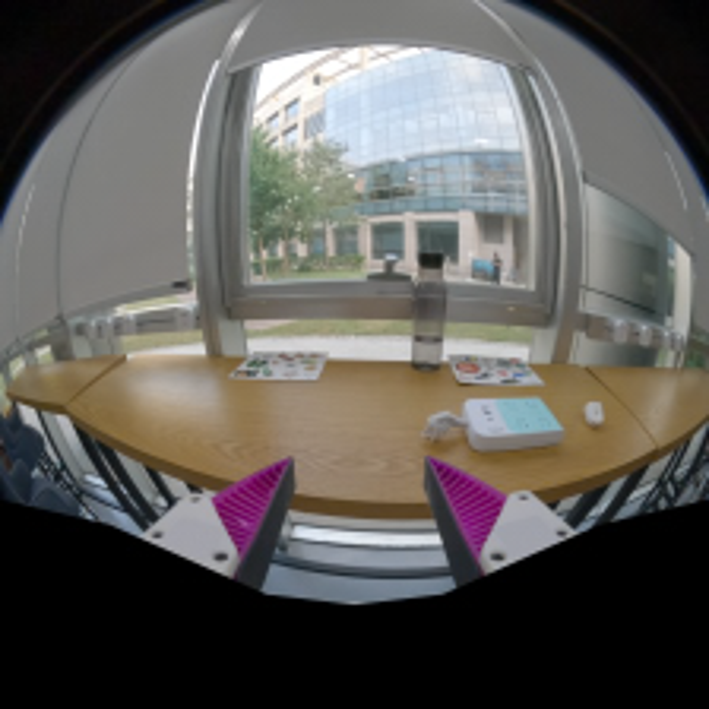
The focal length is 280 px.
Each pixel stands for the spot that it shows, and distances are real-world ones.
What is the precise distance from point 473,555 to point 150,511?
1094 millimetres

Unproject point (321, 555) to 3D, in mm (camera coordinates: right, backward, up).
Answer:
(-161, -1049, -961)

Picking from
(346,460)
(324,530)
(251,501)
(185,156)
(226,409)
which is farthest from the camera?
(324,530)

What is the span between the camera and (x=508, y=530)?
2.64 inches

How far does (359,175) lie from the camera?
2.009ft

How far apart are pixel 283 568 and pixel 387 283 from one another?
1162 millimetres

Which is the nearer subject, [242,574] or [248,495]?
[242,574]

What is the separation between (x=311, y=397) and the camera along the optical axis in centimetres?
50.6

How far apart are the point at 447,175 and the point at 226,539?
77.9 cm

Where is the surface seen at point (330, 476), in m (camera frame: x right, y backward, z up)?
(-0.030, -0.323, -0.154)

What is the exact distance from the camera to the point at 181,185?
0.54 meters

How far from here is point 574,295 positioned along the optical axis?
53.2 cm

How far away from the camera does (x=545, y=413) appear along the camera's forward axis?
36.1 cm

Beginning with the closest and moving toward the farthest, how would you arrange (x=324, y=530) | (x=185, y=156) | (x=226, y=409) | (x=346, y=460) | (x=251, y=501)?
(x=251, y=501) → (x=346, y=460) → (x=226, y=409) → (x=185, y=156) → (x=324, y=530)

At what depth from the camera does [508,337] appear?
2.540ft

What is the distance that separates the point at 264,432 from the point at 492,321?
58.7cm

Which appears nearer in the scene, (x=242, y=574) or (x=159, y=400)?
(x=242, y=574)

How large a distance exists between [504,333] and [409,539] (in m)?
1.03

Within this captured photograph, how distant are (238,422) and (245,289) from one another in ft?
1.43

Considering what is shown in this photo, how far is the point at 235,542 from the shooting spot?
6.8 centimetres

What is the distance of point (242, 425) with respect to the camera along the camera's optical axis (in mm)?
421

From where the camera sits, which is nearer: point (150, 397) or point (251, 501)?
point (251, 501)

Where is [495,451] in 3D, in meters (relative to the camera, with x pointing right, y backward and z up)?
(0.199, -0.340, -0.138)
